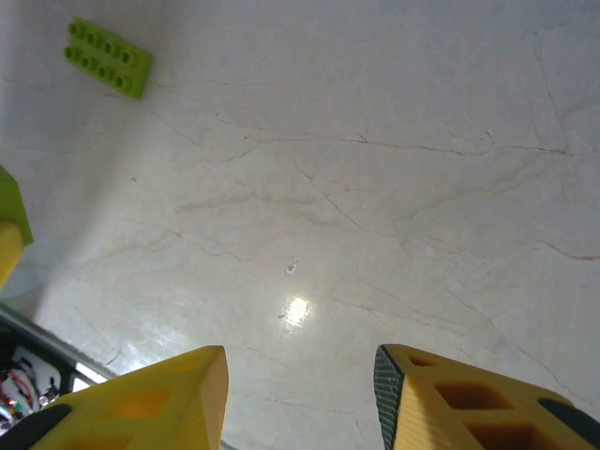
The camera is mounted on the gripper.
**Question:** Distance of the lime green brick near column 95, row 51 from the gripper fingertips? In cm, please.
**Answer:** 26.0 cm

